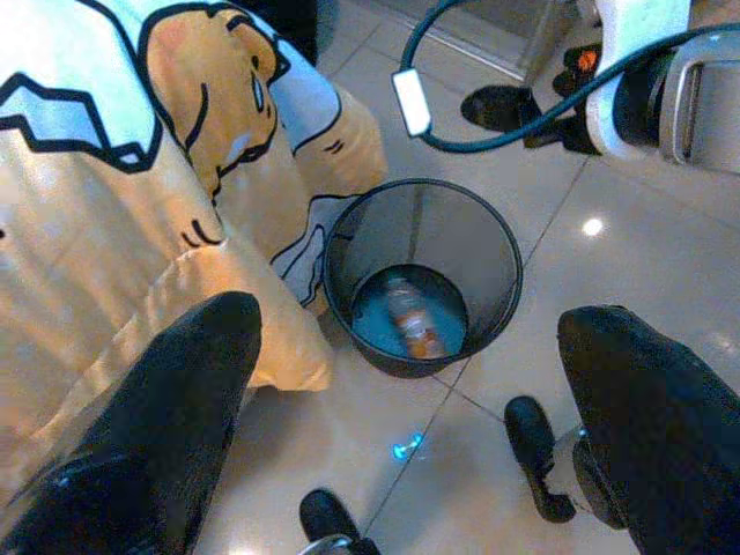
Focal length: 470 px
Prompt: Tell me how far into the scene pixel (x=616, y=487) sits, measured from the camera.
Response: 8.3 cm

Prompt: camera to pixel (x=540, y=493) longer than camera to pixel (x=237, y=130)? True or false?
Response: true

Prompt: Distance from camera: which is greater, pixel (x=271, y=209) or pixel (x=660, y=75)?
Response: pixel (x=271, y=209)

